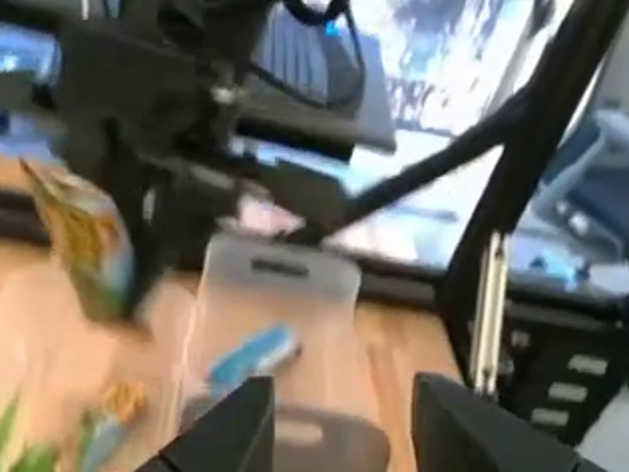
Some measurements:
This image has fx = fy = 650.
Is the surface at (8, 12) less than 30 cm away from where the picture was taken?
no

distance camera the surface at (313, 327)
The surface at (313, 327) is at a depth of 61.2 cm.

Please tell me the depth of the surface at (50, 403) as seen from the camera.
In camera coordinates, the surface at (50, 403) has a depth of 47.1 cm.

In three-dimensional space, how far apart are the surface at (313, 327) and the surface at (114, 154)?
Between the surface at (313, 327) and the surface at (114, 154), the distance is 33.6 cm.

how far away is the surface at (114, 154) from the camera in this shot
Measured from the camera, the surface at (114, 154) is 31.8 cm away.

Is the surface at (4, 168) further back in the scene than the surface at (317, 453)?
yes

